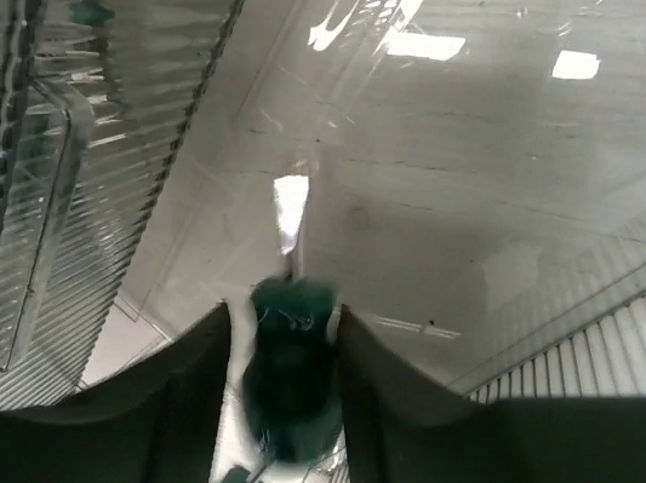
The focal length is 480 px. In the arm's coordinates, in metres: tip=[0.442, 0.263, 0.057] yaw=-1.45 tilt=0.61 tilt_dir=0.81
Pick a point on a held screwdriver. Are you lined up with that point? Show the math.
Held screwdriver: at (289, 378)
Going straight down, the gripper lands at: (283, 315)
Gap right in the image ≈ 0.012 m
Gap up in the image ≈ -0.006 m
Image right, in the arm's axes = (cos(yaw), sin(yaw)) = (cos(-1.45), sin(-1.45)) = (0.121, -0.993)
Image up, in the arm's axes = (-sin(yaw), cos(yaw)) = (0.993, 0.121)
Move = gap right * image right + gap up * image up = 0.012 * (0.121, -0.993) + (-0.006) * (0.993, 0.121) = (-0.005, -0.013) m
Goal = tip + move = (0.442, 0.263) + (-0.005, -0.013) = (0.437, 0.250) m
Length of the move = sqrt((-0.005)^2 + (-0.013)^2) = 0.014 m
Lined up (within 0.02 m)? 0.014 < 0.02, so yes
